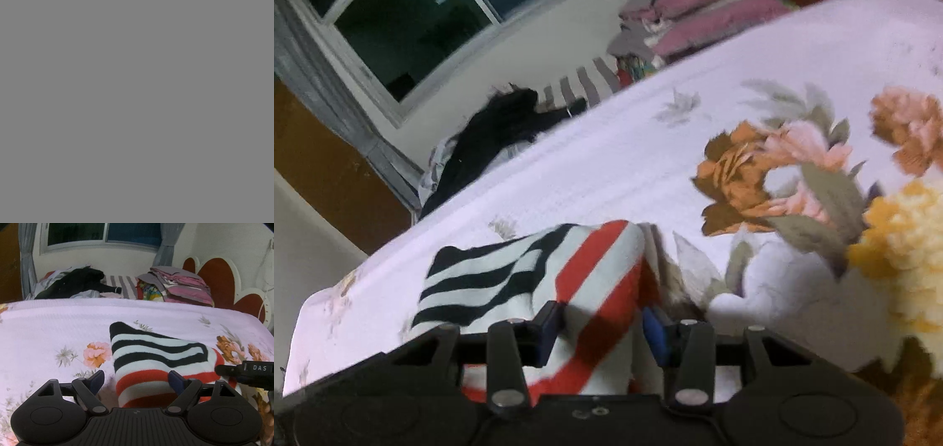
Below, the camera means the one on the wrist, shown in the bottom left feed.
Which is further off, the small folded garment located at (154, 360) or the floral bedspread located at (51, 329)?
floral bedspread
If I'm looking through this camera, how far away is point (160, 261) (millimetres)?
1457
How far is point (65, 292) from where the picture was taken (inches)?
31.4
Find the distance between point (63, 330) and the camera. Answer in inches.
10.2
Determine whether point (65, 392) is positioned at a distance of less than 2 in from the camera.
no
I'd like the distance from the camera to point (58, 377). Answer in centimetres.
18.5
